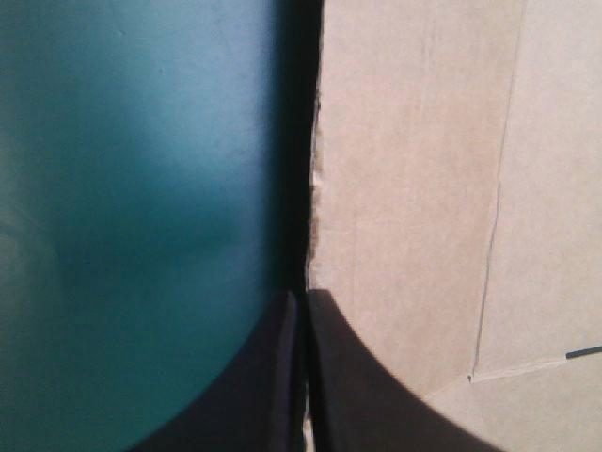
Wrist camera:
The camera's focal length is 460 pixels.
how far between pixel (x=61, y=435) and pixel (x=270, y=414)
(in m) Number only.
0.126

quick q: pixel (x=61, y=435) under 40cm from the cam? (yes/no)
yes

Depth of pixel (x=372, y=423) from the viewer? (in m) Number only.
0.064

